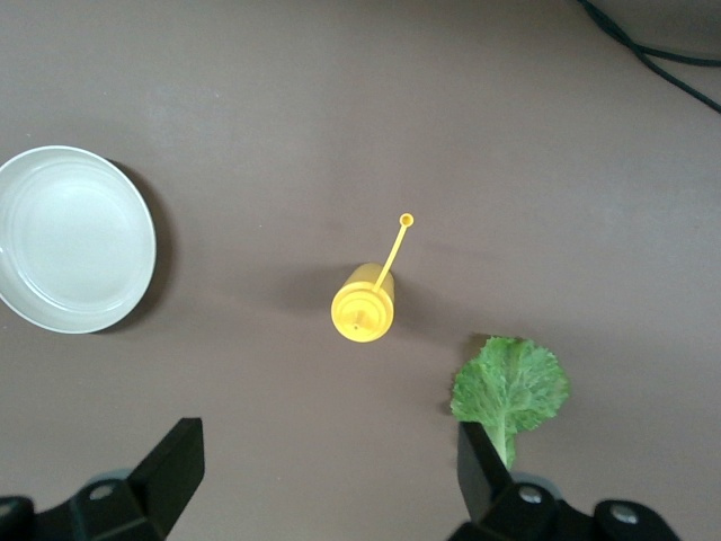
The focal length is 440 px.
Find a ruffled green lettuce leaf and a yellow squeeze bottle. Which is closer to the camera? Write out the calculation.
Ruffled green lettuce leaf: pixel (508, 384), depth ≈ 45.5 cm
Yellow squeeze bottle: pixel (362, 304), depth ≈ 31.8 cm
Compare the depths: 31.8 < 45.5
Closer: yellow squeeze bottle
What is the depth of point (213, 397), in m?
0.500
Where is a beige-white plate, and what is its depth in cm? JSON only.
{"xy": [73, 240], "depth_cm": 47.9}
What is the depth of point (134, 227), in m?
0.471
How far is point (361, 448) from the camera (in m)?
0.496
